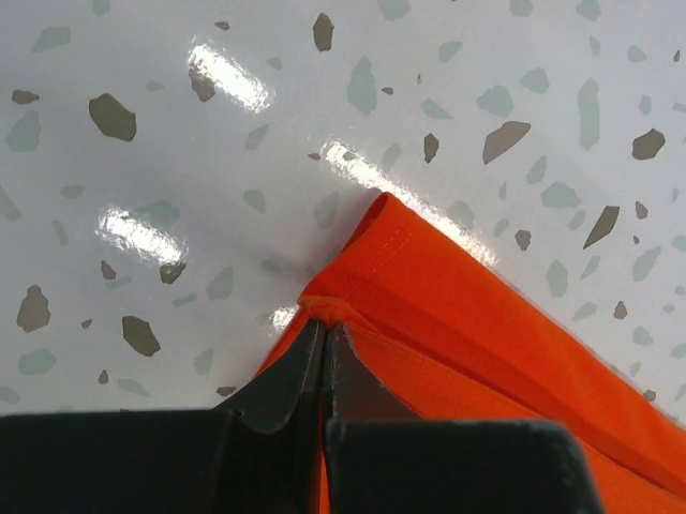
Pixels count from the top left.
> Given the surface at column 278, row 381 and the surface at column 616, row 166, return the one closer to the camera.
The surface at column 278, row 381.
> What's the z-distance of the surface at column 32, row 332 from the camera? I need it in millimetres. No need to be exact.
About 174 millimetres.
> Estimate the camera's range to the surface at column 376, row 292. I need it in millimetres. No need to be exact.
About 199 millimetres.
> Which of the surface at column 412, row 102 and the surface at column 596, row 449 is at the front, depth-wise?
The surface at column 412, row 102.
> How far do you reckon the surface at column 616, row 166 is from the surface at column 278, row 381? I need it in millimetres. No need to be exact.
About 204 millimetres.
